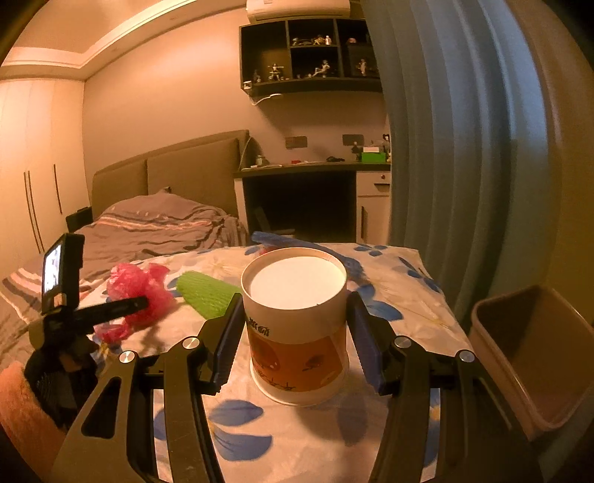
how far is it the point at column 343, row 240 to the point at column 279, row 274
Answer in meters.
1.46

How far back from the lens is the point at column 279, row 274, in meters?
0.12

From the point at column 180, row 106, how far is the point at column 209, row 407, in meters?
2.18

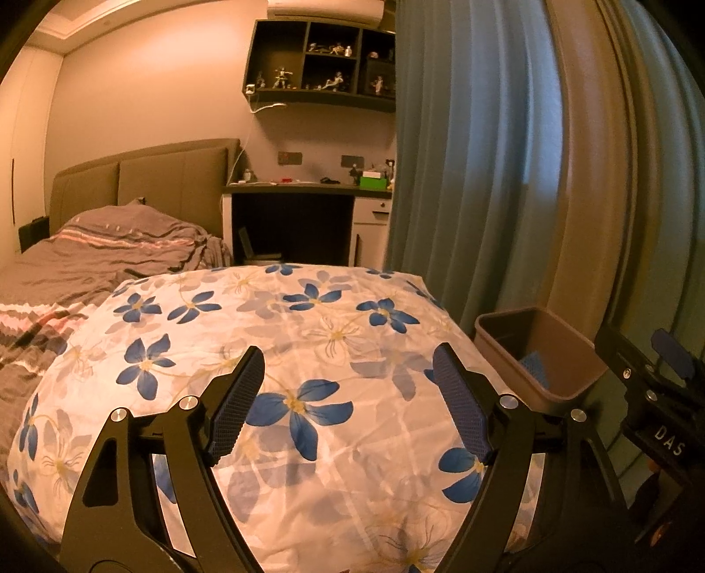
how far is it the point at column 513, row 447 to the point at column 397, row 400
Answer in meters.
0.23

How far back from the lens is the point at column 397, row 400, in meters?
0.26

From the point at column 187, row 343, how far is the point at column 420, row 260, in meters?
1.03

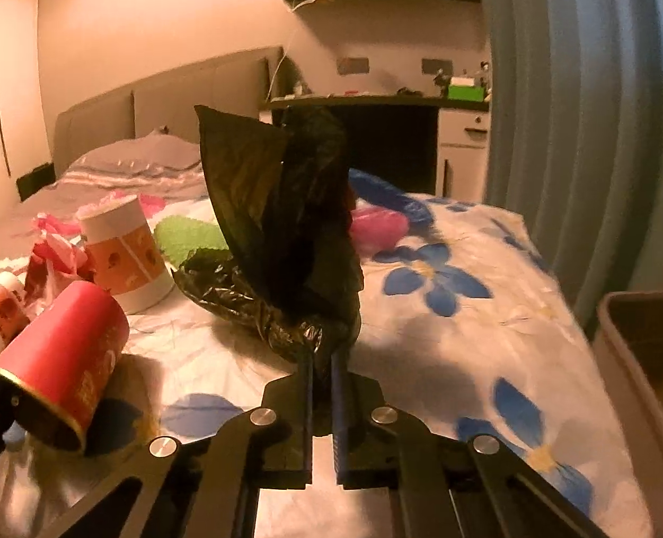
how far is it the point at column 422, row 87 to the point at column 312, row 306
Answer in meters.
1.83

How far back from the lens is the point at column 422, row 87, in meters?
1.56

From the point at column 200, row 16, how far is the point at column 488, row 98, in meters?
1.66

